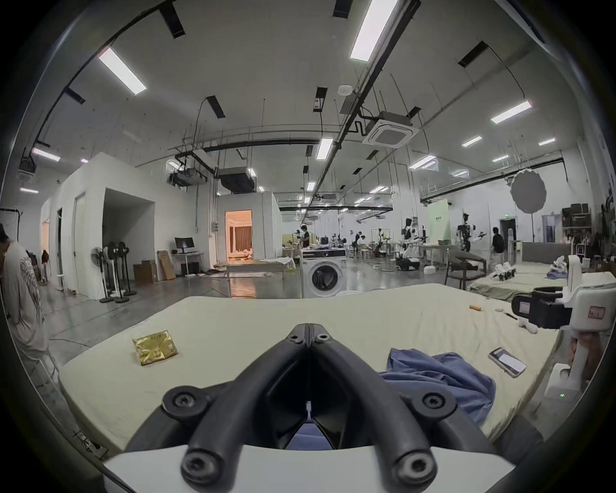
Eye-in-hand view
Input: I want to know how far pixel (414, 365) is from the camera. Report lengths in feet.
Output: 1.3 feet
Input: How far is pixel (253, 112) from pixel (296, 91) (feet)?
Output: 5.3 feet
Input: Pick the nearer of pixel (296, 91) and pixel (251, 180).
Output: pixel (296, 91)
Input: Estimate the camera's range to pixel (208, 268). Report lengths in feet.
Output: 19.8 feet
Input: Checking: how far is pixel (443, 206) from my camera right now (feet)?
Output: 14.8 feet
Input: depth of pixel (385, 334)
Report lengths in feet.
Output: 2.1 feet
Input: Taking 8.7 feet as the threshold, is pixel (253, 112) beyond it from the camera?
Output: yes
